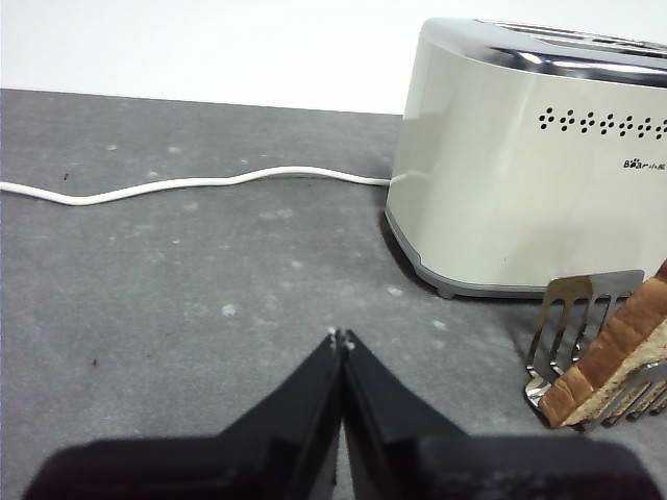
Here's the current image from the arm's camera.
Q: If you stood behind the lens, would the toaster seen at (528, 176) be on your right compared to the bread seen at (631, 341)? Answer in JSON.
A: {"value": "no"}
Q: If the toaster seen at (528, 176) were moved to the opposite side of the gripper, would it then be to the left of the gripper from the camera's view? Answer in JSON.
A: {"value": "yes"}
